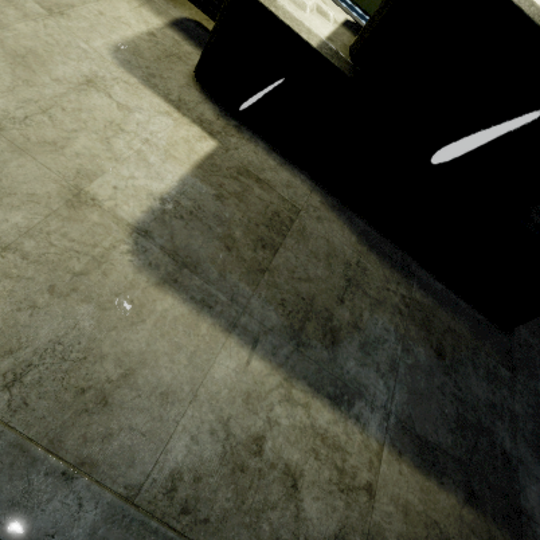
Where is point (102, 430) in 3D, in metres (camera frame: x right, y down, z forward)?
(-0.78, 0.75, 2.01)

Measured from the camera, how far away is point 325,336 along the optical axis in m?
3.05

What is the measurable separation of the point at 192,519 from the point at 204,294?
1227mm

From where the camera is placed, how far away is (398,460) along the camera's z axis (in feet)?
9.19

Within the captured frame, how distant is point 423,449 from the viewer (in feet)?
9.71

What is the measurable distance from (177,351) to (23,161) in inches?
57.3

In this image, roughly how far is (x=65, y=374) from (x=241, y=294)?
3.84 ft

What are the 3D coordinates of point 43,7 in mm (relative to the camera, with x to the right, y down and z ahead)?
(-1773, -2054, 3365)

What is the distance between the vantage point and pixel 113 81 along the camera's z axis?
3326mm

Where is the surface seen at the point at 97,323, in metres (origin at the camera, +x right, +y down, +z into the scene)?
(-0.91, 0.28, 2.27)

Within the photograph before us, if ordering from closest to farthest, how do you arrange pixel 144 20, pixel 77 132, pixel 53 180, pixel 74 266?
pixel 74 266, pixel 53 180, pixel 77 132, pixel 144 20

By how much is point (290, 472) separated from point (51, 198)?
2.08 metres

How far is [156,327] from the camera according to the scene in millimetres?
2426

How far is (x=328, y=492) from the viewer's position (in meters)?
2.43

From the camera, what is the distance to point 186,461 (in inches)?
83.8

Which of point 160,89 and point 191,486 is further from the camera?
point 160,89

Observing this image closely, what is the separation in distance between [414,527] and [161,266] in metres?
2.20

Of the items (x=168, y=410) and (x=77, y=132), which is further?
(x=77, y=132)

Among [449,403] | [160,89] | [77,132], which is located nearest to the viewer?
[77,132]

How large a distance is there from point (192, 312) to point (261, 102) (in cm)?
210

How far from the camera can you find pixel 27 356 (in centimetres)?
202

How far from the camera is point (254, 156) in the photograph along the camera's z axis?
3.74 m

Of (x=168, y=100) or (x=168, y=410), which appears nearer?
(x=168, y=410)
